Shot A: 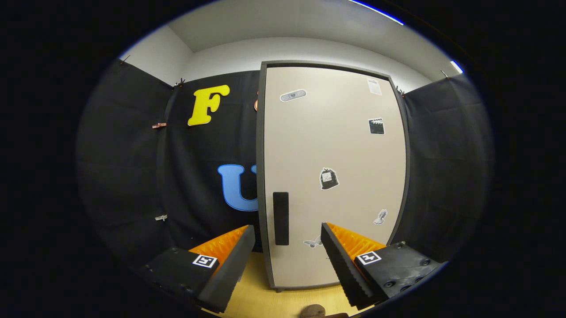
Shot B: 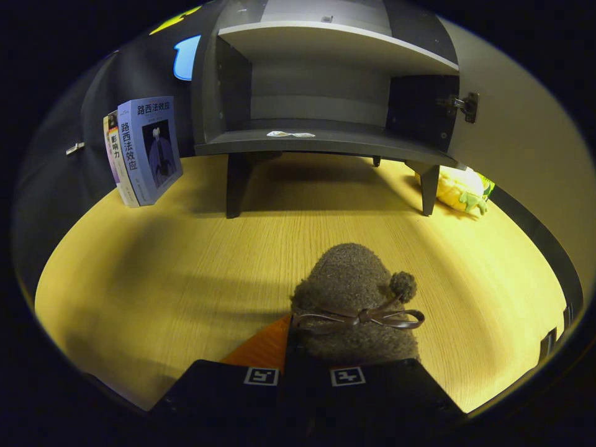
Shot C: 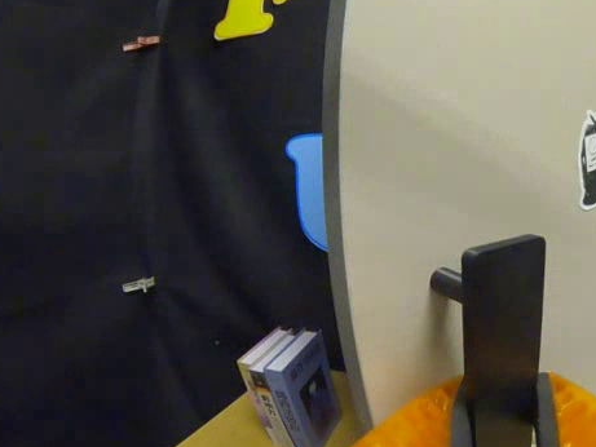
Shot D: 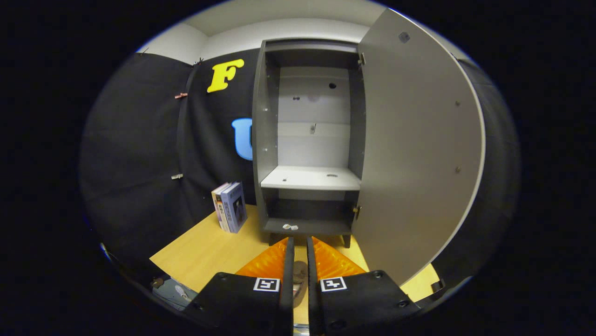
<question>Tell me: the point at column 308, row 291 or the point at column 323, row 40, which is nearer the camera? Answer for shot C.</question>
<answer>It's the point at column 323, row 40.</answer>
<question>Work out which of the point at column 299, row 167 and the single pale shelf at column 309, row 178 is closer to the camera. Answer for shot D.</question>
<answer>The single pale shelf at column 309, row 178, it seems.</answer>
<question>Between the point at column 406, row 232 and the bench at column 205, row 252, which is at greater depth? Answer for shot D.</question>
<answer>The more distant is the bench at column 205, row 252.</answer>
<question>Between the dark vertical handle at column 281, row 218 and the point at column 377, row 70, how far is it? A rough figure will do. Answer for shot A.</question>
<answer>~59 inches</answer>
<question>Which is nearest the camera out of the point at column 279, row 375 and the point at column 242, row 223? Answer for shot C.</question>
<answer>The point at column 279, row 375.</answer>
